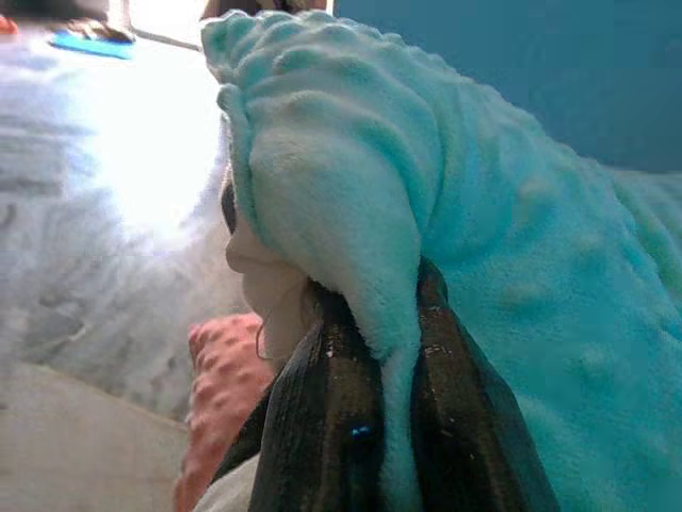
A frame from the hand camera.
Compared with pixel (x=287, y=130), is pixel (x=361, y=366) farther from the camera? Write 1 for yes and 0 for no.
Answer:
0
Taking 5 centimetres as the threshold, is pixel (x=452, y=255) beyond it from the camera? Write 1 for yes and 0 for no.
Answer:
1
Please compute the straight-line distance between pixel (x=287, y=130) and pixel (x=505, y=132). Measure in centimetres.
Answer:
~7 centimetres
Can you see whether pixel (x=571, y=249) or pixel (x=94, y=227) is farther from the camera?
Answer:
pixel (x=94, y=227)
